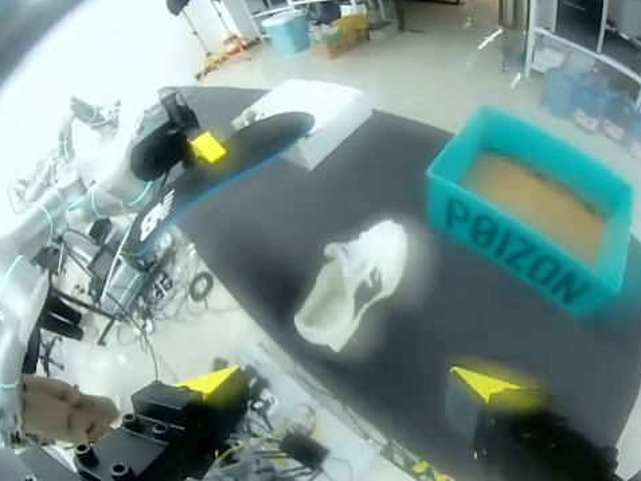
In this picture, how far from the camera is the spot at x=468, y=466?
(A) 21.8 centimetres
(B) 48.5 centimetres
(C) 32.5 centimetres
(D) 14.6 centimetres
(C)
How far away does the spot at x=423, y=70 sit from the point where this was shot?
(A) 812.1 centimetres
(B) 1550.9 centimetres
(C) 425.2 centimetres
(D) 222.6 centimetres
(D)
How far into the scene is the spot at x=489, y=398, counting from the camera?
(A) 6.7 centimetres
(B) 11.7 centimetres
(A)
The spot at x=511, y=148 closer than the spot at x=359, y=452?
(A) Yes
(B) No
(A)
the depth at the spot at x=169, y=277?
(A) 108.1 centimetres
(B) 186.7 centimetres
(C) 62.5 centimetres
(B)
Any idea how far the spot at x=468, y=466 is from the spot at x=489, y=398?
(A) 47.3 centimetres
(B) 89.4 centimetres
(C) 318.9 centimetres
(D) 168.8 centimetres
(A)
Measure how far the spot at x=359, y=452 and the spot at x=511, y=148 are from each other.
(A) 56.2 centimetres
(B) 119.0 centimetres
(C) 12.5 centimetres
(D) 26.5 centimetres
(B)
